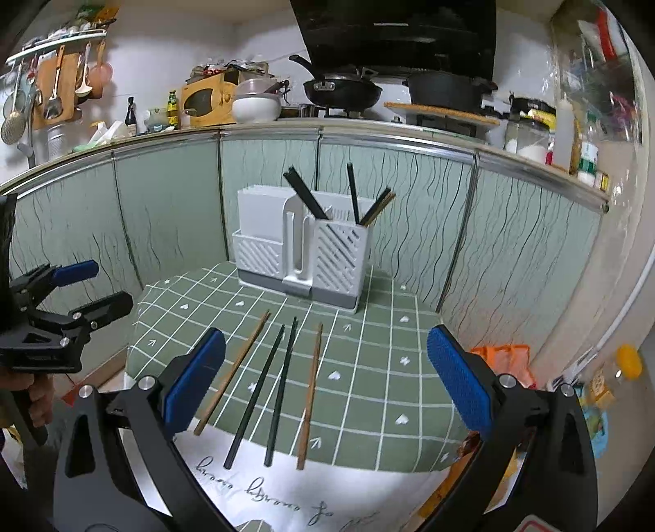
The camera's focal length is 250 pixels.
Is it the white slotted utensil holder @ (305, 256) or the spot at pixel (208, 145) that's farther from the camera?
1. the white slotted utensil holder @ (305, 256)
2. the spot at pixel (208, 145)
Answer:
2
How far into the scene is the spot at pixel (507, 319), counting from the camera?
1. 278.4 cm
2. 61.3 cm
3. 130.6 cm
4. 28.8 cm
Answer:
2
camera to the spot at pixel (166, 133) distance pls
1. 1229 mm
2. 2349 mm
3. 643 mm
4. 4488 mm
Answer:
3
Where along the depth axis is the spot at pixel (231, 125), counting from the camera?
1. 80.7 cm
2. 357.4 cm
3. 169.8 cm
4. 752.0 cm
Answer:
1
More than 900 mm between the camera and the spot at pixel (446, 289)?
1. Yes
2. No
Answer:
2
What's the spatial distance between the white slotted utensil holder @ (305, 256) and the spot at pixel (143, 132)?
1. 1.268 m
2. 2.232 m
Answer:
1
